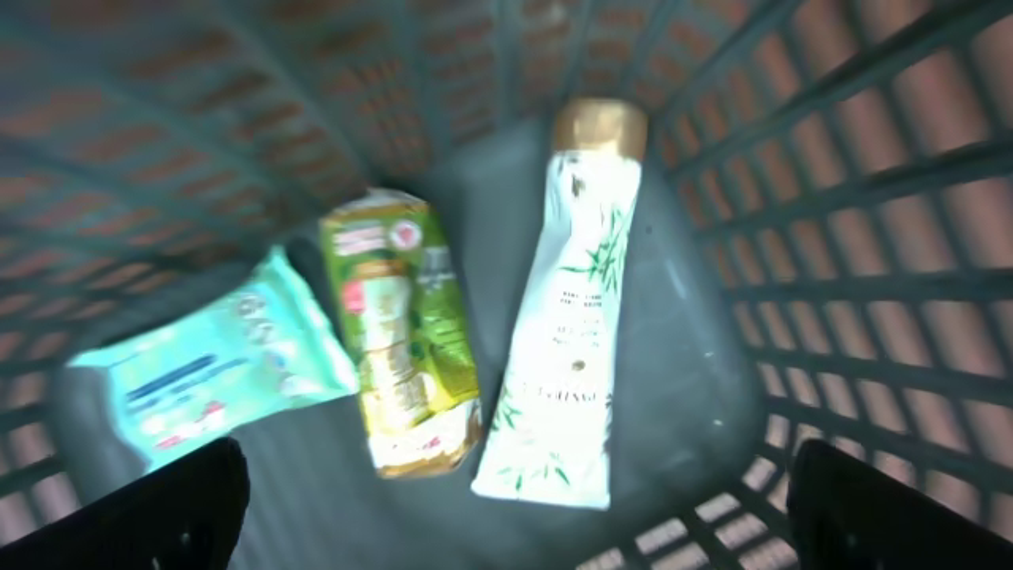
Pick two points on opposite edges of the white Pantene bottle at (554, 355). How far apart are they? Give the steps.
Real size ≈ 21.3 cm
Opposite edges: (539, 501), (581, 101)
Size in pixels = √((581 - 539)² + (501 - 101)²) = 402 px
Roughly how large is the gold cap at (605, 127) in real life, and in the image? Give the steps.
Real size ≈ 4.7 cm
Opposite edges: (555, 121), (646, 133)
Size in pixels = √((646 - 555)² + (133 - 121)²) = 92 px
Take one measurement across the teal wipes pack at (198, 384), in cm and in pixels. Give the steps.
Real size ≈ 12.9 cm
Opposite edges: (116, 429), (324, 316)
Size in pixels = √((324 - 116)² + (429 - 316)²) = 237 px
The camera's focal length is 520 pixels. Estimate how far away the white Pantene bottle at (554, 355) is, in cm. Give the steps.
Depth = focal length · real size / size in pixels = 520 · 21.3 / 402 = 27.6 cm
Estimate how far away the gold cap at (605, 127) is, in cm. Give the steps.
Depth = focal length · real size / size in pixels = 520 · 4.7 / 92 = 26.6 cm
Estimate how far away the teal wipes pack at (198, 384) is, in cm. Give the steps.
Depth = focal length · real size / size in pixels = 520 · 12.9 / 237 = 28.3 cm
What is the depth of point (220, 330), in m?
0.260
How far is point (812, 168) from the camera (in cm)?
18.7
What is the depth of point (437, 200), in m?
0.294
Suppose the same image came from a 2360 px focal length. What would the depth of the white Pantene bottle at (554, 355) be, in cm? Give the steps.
Depth = focal length · real size / size in pixels = 2360 · 21.3 / 402 = 125.0 cm
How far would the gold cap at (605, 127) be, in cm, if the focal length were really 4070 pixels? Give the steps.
Depth = focal length · real size / size in pixels = 4070 · 4.7 / 92 = 207.9 cm
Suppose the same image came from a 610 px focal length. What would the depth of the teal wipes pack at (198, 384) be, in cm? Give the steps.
Depth = focal length · real size / size in pixels = 610 · 12.9 / 237 = 33.2 cm
